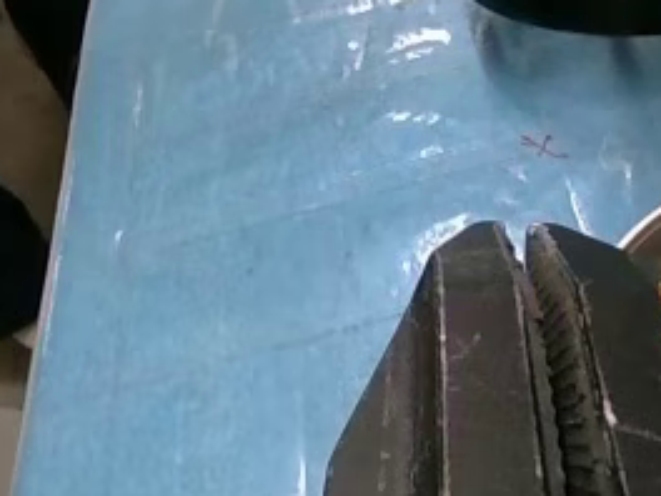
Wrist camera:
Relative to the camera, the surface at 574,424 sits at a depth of 7 cm.
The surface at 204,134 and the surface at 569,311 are 20 cm apart.
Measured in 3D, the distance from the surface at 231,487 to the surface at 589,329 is 14 cm.
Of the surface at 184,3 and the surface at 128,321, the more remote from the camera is the surface at 184,3.
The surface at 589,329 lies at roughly 8 cm from the camera.
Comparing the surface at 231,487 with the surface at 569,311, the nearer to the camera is the surface at 569,311.
